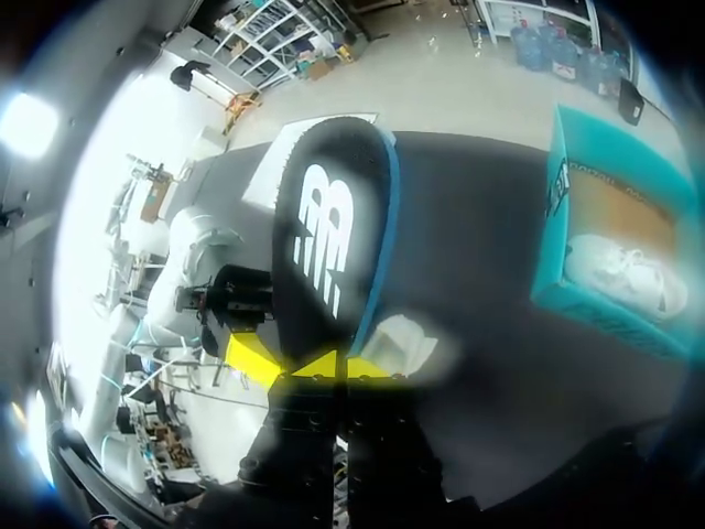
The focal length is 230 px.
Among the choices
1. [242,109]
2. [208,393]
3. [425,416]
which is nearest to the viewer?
[425,416]

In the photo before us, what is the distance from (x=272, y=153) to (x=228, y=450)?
9.327 ft

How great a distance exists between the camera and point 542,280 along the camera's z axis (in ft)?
0.757

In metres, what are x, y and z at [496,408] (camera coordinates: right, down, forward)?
(0.247, 0.231, 0.269)

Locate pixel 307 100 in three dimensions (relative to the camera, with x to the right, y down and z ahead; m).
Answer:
(-0.482, -2.149, 2.420)

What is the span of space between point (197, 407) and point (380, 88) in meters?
4.309

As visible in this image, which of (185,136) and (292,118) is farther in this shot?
(185,136)

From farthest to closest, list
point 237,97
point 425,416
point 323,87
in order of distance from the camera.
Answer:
point 237,97 > point 323,87 > point 425,416

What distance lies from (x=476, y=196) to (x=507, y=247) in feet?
0.370

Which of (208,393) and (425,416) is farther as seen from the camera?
(208,393)

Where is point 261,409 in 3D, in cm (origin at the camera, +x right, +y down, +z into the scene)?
(-69.1, 117.2, 157.7)

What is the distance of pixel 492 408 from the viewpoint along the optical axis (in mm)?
272

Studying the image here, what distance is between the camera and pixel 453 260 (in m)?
0.376

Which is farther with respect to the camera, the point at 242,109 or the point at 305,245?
the point at 242,109

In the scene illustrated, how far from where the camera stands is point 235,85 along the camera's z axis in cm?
331.4

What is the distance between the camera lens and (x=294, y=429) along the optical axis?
65 mm

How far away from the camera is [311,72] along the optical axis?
2347mm

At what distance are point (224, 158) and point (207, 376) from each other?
7.486ft

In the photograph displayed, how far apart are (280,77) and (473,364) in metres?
4.795

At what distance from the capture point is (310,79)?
8.634 feet

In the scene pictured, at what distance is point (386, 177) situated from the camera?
0.092 meters

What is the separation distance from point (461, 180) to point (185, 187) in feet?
7.397

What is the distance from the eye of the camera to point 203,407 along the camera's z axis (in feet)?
7.011
